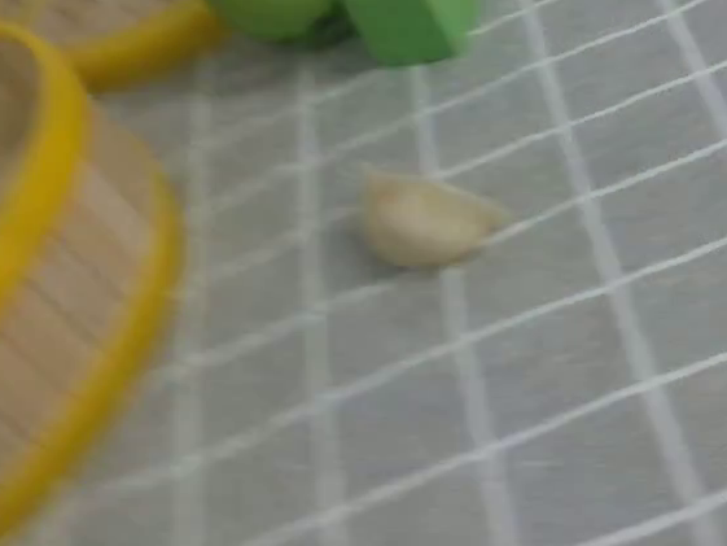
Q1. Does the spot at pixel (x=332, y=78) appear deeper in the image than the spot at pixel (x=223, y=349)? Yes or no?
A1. Yes.

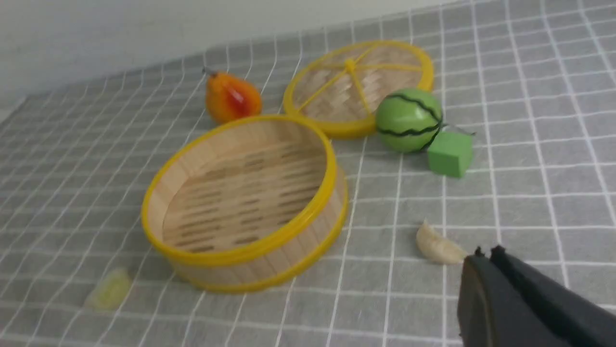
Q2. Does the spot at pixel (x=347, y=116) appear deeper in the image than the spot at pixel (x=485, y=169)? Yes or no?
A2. Yes.

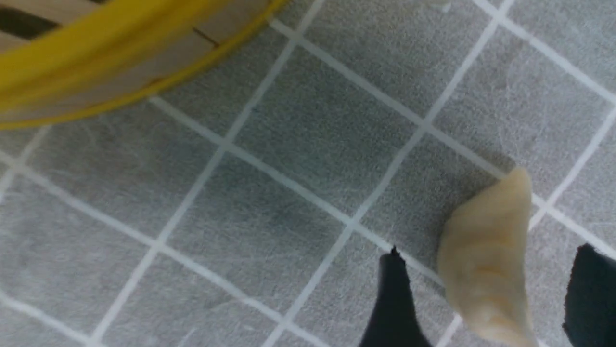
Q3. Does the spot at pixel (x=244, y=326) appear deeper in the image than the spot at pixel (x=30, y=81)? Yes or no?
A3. Yes.

